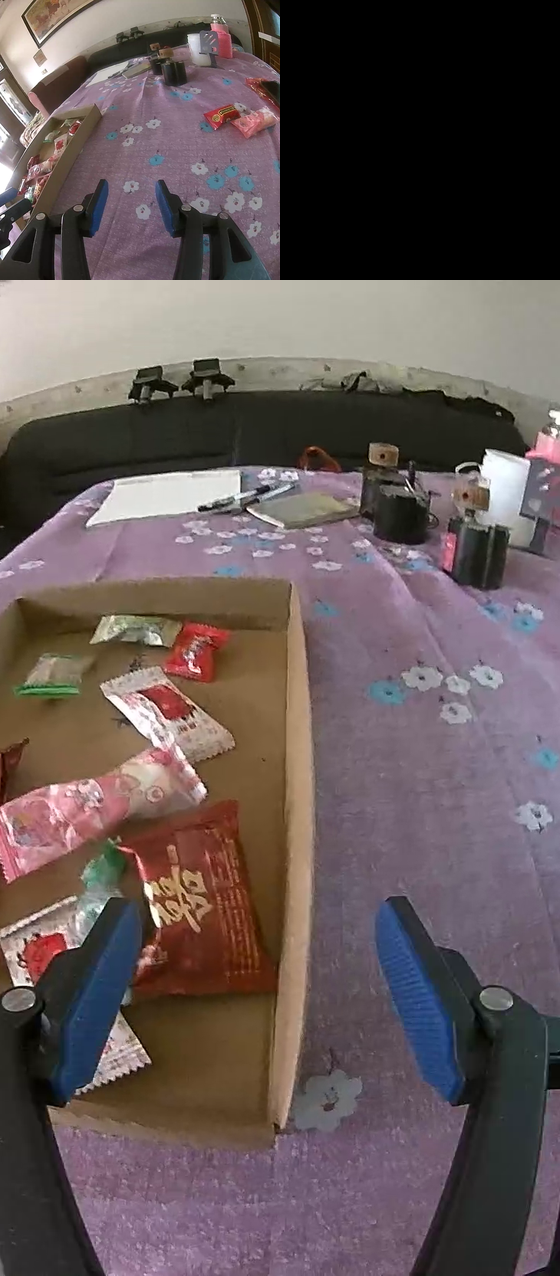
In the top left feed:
Input: I want to know how far the red snack packet near x=222, y=115 is from the camera.
[1] 436 mm
[2] 173 mm
[3] 109 mm
[4] 274 mm
Output: [2] 173 mm
Input: Give me the depth of point x=121, y=121.
[1] 262 mm
[2] 827 mm
[3] 465 mm
Output: [1] 262 mm
Input: For the purple flowered tablecloth near x=169, y=151 and point x=28, y=148, whose distance to the camera is larger?
[1] the purple flowered tablecloth near x=169, y=151
[2] point x=28, y=148
Output: [2] point x=28, y=148
Input: how far away is the white tub near x=198, y=52 from the camera in this shot
[1] 306 mm
[2] 85 mm
[3] 45 mm
[4] 161 mm
Output: [1] 306 mm
Input: Point x=26, y=217 is how far from the camera?
[1] 575 mm
[2] 148 mm
[3] 292 mm
[4] 75 mm
Output: [2] 148 mm
Input: Find the depth of point x=60, y=64.
[1] 321 mm
[2] 1701 mm
[3] 976 mm
[4] 560 mm
Output: [2] 1701 mm
Input: What's the z-distance of point x=181, y=111 from the camera?
[1] 324 mm
[2] 227 mm
Output: [2] 227 mm
Input: Tell me the distance from the viewpoint to point x=237, y=138.
[1] 301 mm
[2] 1148 mm
[3] 587 mm
[4] 154 mm
Output: [4] 154 mm
